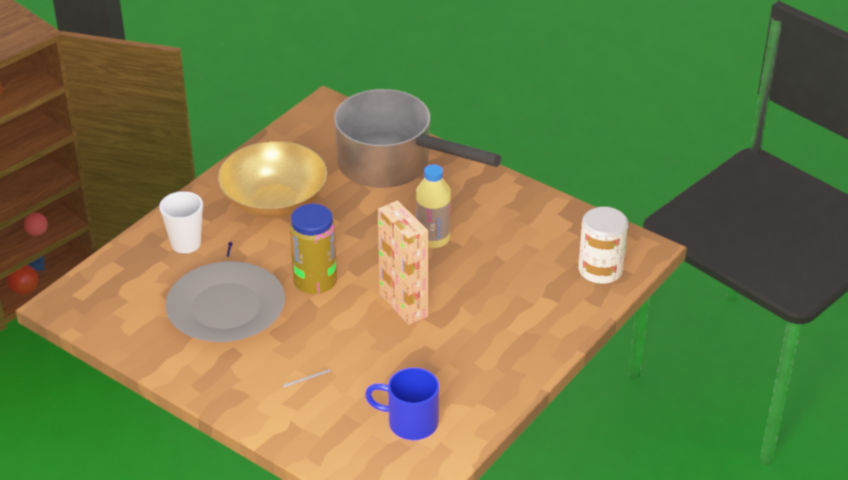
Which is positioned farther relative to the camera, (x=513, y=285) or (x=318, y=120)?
(x=318, y=120)

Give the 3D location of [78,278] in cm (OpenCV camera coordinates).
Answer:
(-57.3, 6.4, 269.7)

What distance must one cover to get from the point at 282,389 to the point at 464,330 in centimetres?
31.2

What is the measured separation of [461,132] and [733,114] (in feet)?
2.56

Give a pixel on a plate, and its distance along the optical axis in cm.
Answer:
(225, 301), 264.9 cm

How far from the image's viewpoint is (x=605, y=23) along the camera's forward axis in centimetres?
498.6

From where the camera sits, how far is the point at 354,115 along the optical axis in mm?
2954

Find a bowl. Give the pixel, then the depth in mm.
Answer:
(272, 178), 2889 mm

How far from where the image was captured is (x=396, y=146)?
282.2 centimetres

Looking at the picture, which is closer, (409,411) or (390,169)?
(409,411)

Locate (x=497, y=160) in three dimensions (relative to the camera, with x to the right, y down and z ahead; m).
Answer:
(0.124, -0.135, 2.752)

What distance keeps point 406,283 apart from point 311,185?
0.38 metres

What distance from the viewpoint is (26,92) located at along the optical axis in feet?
12.22

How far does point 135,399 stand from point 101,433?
124 mm

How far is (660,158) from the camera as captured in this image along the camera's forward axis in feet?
14.67

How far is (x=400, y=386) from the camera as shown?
244.3 centimetres

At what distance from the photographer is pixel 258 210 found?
2754mm

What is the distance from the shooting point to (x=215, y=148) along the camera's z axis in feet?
14.78
